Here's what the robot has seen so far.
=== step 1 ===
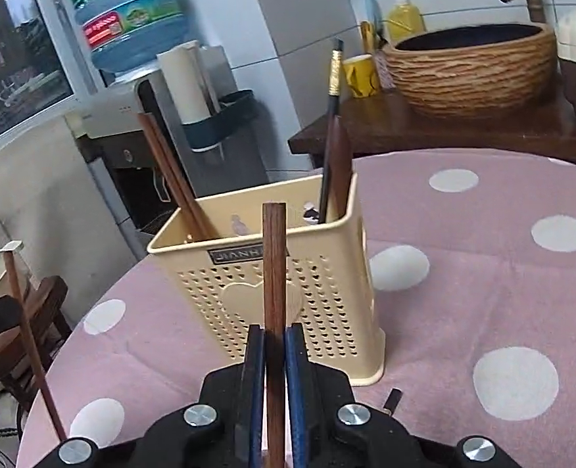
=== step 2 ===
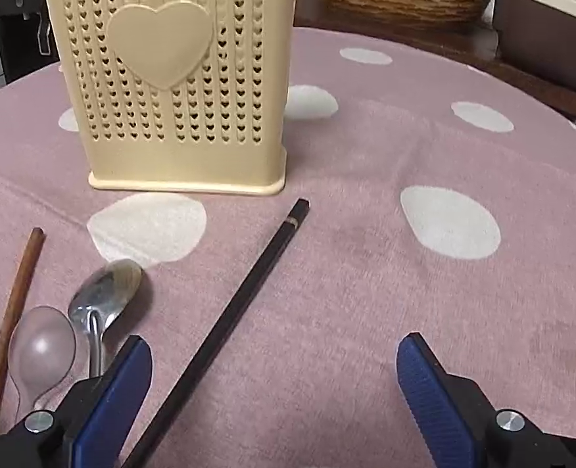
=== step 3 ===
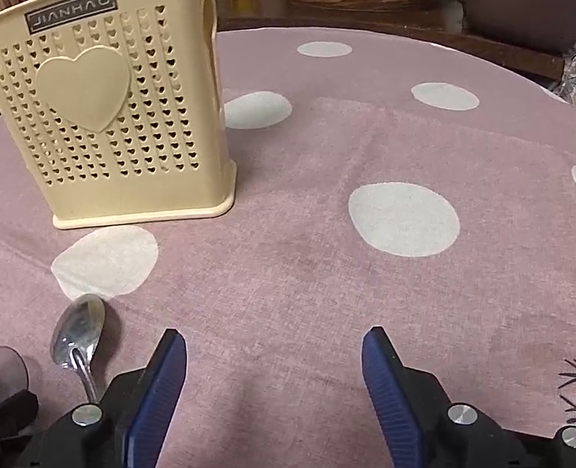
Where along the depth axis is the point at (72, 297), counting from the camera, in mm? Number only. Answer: 206
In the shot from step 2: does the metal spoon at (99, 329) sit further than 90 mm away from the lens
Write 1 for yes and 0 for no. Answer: 1
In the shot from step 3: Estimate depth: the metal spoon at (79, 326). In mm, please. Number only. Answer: 180
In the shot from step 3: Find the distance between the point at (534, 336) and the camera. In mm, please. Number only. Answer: 170
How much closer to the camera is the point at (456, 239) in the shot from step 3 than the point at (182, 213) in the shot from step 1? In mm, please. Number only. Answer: 88
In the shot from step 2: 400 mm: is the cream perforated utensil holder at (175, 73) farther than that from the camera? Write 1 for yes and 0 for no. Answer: 0
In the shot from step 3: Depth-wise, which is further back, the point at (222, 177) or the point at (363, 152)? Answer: point at (363, 152)
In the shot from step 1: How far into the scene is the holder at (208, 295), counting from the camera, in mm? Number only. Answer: 278
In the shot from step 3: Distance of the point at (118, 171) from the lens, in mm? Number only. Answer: 225
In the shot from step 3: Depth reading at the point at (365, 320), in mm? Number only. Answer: 188
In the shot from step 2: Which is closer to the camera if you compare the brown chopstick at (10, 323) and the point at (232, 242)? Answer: brown chopstick at (10, 323)
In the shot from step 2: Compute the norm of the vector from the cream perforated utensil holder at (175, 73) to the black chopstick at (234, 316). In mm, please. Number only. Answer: 128
